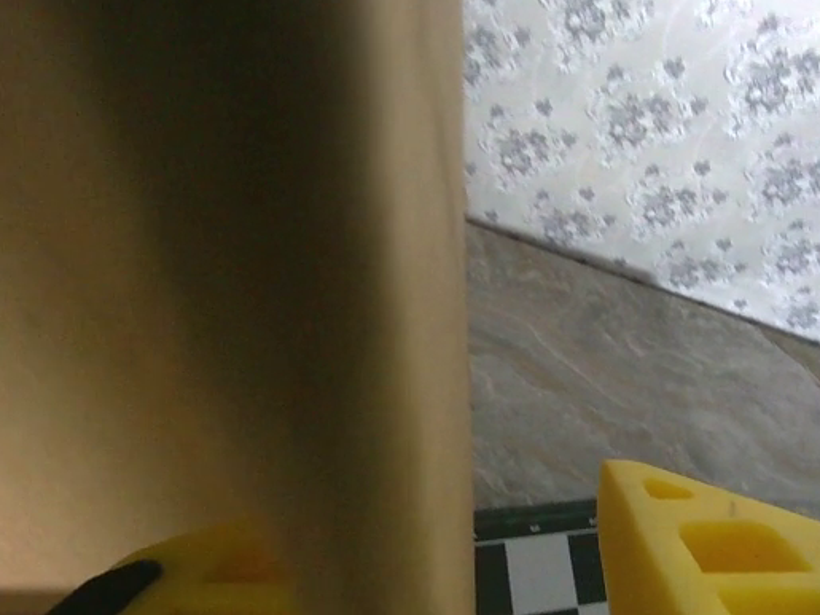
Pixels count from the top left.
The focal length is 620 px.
| the checkered board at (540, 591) from fingertips, gripper axes | 2.4 cm to the right, 25.9 cm down and 17.5 cm forward |
